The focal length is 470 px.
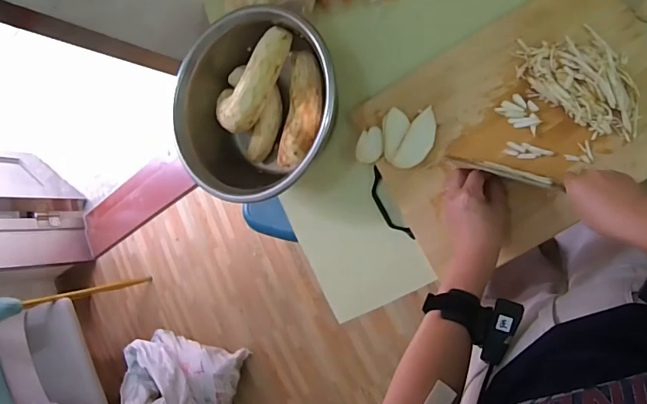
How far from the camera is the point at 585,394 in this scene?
0.253 metres

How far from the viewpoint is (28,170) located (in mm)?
2134

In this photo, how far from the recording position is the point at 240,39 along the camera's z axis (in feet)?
2.249

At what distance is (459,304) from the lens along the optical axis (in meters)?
0.466

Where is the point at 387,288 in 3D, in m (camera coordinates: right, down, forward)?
(0.082, 0.117, 0.621)

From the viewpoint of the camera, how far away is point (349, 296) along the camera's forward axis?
64.5 cm

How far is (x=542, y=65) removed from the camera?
1.624 ft

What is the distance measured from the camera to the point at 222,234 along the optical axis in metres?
1.590

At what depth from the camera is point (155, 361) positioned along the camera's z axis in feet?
4.620

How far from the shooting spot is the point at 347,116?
64.0 centimetres

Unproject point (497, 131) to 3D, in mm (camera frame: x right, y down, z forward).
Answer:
(211, -83, 541)

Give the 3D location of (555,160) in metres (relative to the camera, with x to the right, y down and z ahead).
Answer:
(0.275, -0.044, 0.514)
